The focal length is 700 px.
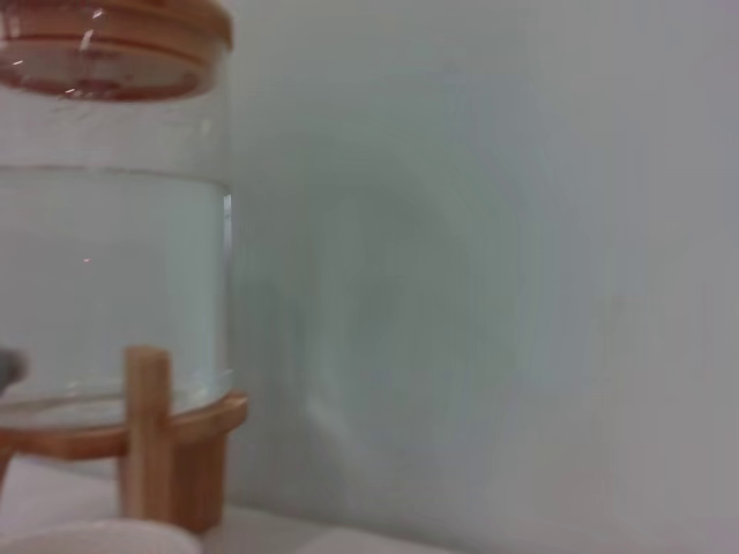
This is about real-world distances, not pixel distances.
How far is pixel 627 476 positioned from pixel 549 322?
99mm

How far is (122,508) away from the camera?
36.1cm

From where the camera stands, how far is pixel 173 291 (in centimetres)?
37.8

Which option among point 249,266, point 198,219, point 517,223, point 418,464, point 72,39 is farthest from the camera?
point 249,266

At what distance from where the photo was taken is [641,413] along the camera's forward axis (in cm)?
40.8

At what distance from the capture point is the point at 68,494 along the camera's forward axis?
1.928 feet

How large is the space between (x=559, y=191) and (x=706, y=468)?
0.580 feet

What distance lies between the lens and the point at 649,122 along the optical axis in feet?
1.294

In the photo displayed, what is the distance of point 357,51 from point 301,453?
29.5 cm

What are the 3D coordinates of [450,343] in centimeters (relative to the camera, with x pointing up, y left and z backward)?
(-4.3, -4.9, -46.2)

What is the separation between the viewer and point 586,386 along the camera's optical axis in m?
0.422

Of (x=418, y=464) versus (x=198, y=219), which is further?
(x=418, y=464)

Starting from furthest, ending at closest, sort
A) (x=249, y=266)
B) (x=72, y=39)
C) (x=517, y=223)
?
(x=249, y=266), (x=517, y=223), (x=72, y=39)

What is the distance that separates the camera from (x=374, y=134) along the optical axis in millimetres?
479

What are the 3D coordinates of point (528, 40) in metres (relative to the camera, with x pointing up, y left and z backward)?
(0.144, -0.091, -0.424)

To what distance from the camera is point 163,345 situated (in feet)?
1.226

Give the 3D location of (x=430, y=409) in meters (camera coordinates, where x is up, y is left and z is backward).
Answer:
(-0.088, -0.036, -0.473)

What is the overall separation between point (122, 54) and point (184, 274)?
0.116m

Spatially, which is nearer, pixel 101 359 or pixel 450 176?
pixel 101 359

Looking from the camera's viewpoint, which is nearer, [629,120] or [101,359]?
[101,359]

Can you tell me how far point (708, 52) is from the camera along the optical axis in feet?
1.242

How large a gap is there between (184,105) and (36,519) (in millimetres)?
344

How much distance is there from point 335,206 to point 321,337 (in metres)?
0.097
